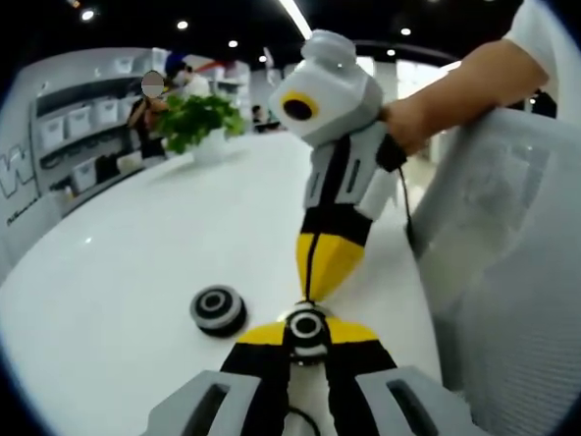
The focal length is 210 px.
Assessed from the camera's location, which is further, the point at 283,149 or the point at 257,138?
the point at 257,138

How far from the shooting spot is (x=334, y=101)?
0.123 metres

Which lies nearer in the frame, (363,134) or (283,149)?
(363,134)

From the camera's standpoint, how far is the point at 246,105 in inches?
156.90

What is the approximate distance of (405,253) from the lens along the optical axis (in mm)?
197

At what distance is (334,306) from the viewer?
0.499ft

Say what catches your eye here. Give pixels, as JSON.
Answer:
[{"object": "ring", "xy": [309, 327]}]

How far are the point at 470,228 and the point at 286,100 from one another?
210 millimetres

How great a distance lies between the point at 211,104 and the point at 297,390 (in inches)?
31.51

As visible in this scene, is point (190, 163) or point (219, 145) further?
point (190, 163)

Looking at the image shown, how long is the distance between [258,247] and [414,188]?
2.893 metres

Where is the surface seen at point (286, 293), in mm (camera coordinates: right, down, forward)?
(-4, 64, 170)

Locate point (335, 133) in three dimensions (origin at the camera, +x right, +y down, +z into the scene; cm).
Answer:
(3.4, -6.7, 15.3)

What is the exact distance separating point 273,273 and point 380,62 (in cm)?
544.6

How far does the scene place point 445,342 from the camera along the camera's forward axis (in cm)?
11.7

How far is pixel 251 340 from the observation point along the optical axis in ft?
0.281

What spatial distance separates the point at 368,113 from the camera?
124mm

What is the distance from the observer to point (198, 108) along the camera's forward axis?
61.5cm
